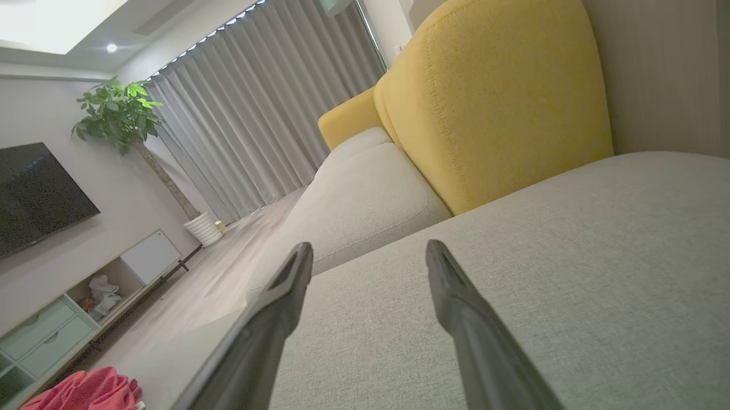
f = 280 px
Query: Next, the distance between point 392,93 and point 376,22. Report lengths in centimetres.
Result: 224.8 cm
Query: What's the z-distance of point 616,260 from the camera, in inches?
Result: 9.4 in
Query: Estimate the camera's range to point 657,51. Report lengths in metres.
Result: 0.372 m
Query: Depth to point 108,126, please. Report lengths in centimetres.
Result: 271.0 cm
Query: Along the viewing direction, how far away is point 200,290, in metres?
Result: 2.028 m
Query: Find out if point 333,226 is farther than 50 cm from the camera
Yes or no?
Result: yes
